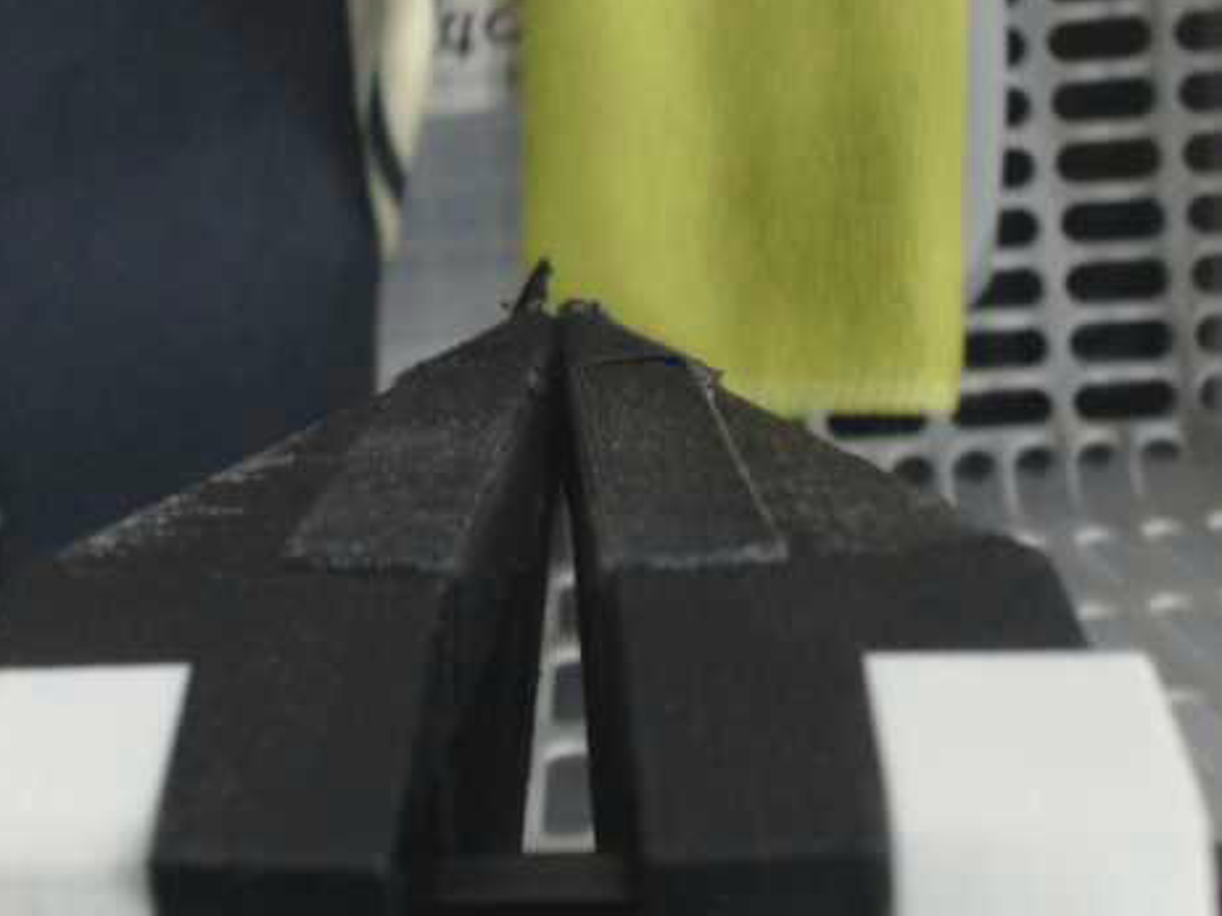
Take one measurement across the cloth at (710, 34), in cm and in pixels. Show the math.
True size ≈ 8.1 cm
Endpoints: (521, 34), (972, 34)
Apparent size = 972 − 521 = 451 px
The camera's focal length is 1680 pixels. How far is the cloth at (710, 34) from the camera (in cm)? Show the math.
Distance from the camera = focal length × true size ÷ apparent size = 1680 × 8.1 ÷ 451 = 30.2 cm
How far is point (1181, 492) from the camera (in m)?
0.398
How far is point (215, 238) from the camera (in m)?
0.309
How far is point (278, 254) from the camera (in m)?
0.309
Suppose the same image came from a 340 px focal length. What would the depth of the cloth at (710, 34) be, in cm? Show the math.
Distance from the camera = focal length × true size ÷ apparent size = 340 × 8.1 ÷ 451 = 6.1 cm
